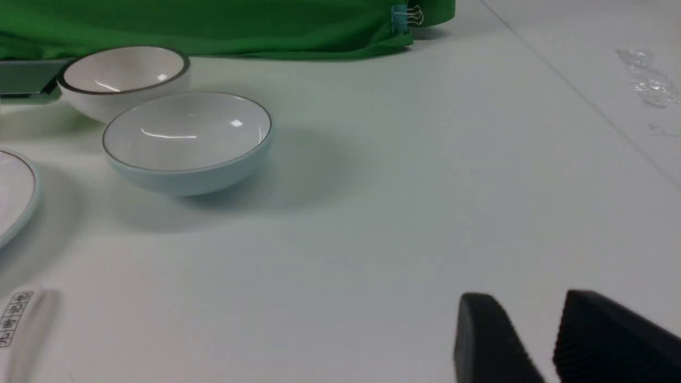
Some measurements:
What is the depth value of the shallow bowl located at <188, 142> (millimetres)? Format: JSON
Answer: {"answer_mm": 446}
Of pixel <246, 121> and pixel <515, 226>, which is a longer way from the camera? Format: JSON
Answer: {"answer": "pixel <246, 121>"}
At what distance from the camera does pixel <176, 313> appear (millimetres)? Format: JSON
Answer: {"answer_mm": 292}
